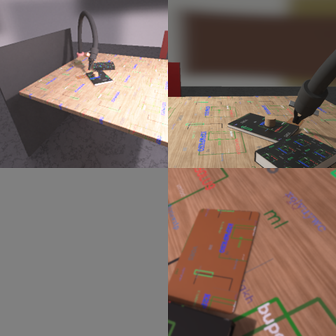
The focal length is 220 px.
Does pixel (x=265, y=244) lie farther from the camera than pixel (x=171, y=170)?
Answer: No
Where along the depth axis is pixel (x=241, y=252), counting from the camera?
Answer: 163 mm
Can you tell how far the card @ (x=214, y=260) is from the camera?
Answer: 162 mm
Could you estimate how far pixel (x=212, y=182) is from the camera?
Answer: 209 mm
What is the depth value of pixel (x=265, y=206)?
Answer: 184 mm
